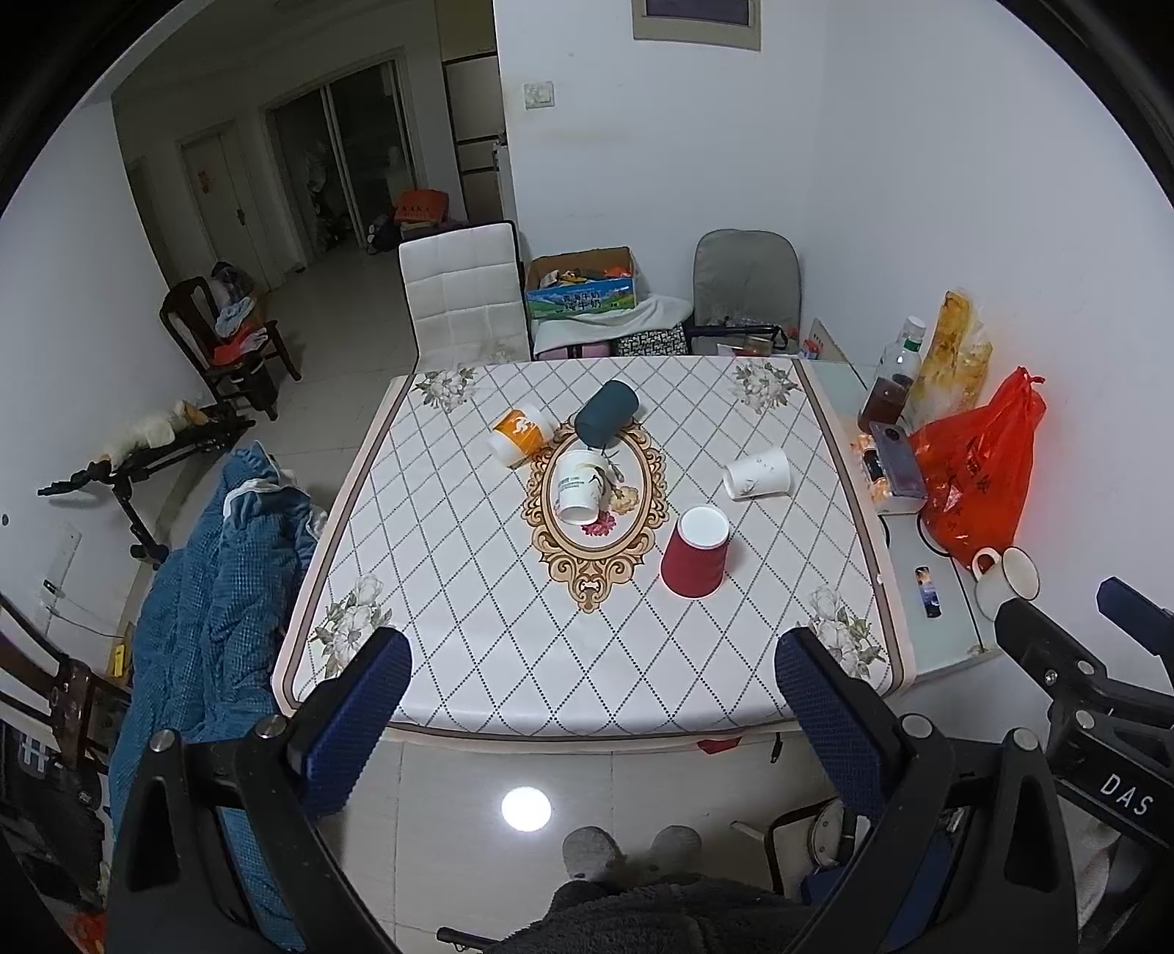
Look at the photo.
Is the red cup near column 697, row 552 small enough across to fit a 4 centimetres opening? Answer: no
How far would I have to move to get from the white printed cup near column 580, row 487 to the orange cup near column 518, row 435 in a straight line (cm)? Answer: 14.2
Any idea how far the patterned table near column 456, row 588 is from the blue blanket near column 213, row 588 (cm)? Answer: 85.3
Need depth of the dark teal cup near column 606, row 412 from the camera. Report lengths in cm. Answer: 70.5
Given the white printed cup near column 580, row 487 and the blue blanket, return the one farther from the camera. Answer: blue blanket
Depth comparison between the red cup near column 697, row 552 and the patterned table: which is farther? Answer: patterned table
What's the distance from my viewpoint to the orange cup near column 518, row 435 (cm)? Answer: 67.8
